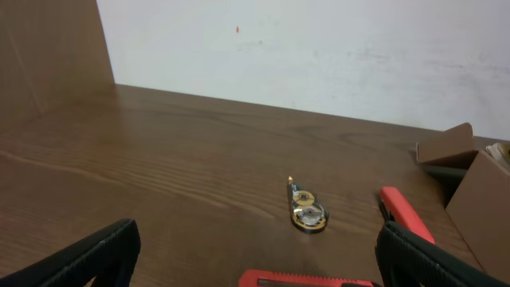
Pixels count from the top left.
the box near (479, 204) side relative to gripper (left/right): Right.
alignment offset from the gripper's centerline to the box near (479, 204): Right: 0.26m, down: 0.12m.
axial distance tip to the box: 0.16m.
